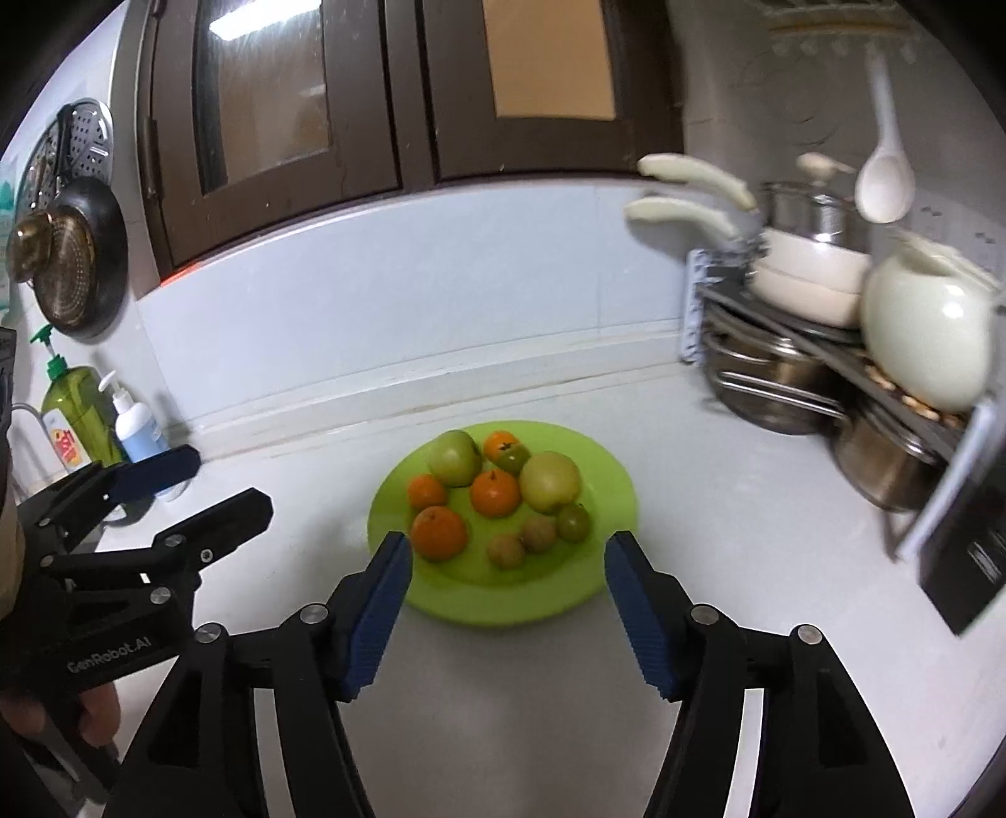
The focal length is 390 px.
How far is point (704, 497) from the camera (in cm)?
31.5
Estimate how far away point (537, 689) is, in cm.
20.1
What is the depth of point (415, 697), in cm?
20.0
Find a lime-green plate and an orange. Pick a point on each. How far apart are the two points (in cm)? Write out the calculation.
Lime-green plate: at (466, 589), depth ≈ 25.6 cm
Orange: at (438, 535), depth ≈ 27.1 cm
Offset in the image plane ≈ 4.2 cm
Depth offset = 27.1 - 25.6 = 1.5 cm
Straight-line distance = sqrt(offset in the image plane^2 + depth offset^2) = sqrt(4.2^2 + 1.5^2) = 4.5 cm
